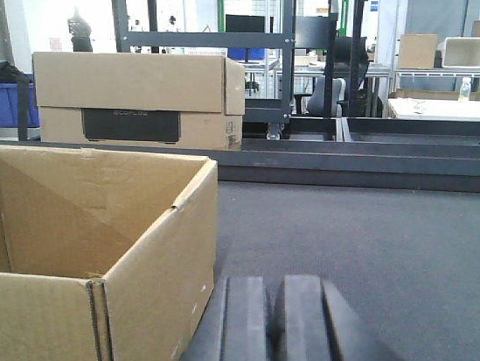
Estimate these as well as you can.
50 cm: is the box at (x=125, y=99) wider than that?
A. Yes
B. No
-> B
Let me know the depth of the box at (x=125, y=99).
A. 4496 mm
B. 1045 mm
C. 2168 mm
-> B
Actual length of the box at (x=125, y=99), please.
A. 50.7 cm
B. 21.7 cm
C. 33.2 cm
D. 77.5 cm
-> A
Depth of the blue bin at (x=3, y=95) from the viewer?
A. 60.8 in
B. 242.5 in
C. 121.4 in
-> A
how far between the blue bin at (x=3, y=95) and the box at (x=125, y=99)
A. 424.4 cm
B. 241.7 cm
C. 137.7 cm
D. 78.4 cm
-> D
